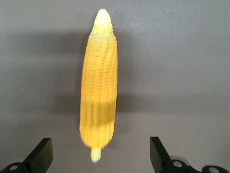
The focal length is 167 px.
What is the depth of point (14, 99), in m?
0.255
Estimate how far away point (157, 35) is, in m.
0.228
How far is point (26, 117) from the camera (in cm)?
26.3
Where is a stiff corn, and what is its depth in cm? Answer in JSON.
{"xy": [99, 91], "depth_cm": 20.2}
